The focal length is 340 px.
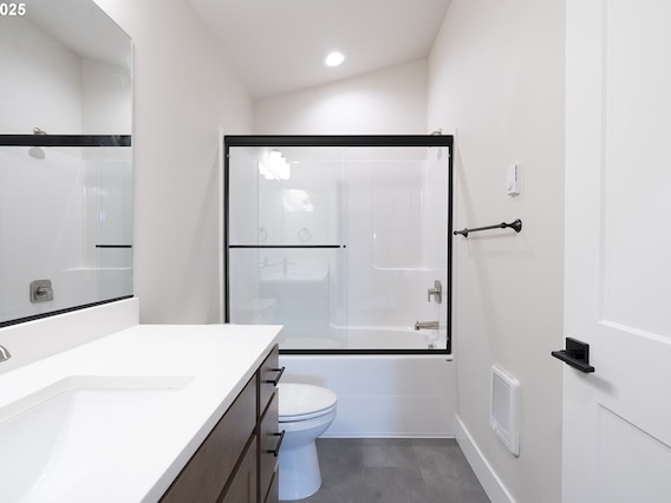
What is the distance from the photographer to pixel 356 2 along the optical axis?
6.65ft

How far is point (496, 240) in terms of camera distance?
1517mm

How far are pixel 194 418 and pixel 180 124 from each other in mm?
1515

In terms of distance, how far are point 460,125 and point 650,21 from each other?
1548 millimetres

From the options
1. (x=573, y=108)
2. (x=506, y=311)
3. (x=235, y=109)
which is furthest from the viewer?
(x=235, y=109)

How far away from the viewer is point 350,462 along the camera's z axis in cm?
185

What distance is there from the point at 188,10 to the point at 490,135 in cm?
164

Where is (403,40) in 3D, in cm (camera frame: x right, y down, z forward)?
(52, -161, 260)

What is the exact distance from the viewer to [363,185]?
8.92 feet

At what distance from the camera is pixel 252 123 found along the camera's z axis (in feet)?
10.3

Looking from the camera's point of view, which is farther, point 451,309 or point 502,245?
point 451,309

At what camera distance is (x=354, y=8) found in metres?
2.08

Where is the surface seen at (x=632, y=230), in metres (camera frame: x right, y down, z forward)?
(0.55, -0.04, 0.61)

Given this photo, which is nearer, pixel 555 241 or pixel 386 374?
pixel 555 241

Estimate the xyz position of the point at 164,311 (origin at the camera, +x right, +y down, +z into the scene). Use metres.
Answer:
(-0.74, 0.26, 1.52)

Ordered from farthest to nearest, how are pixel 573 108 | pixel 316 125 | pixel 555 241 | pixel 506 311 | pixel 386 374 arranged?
pixel 316 125, pixel 386 374, pixel 506 311, pixel 555 241, pixel 573 108

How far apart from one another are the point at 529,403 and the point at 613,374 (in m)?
0.68

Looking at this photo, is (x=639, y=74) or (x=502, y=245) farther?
(x=502, y=245)

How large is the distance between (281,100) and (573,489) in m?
3.30

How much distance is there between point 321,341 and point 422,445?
3.04 ft

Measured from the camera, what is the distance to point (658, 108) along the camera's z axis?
0.55m

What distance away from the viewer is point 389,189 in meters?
2.75

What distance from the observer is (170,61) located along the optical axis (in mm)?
1591
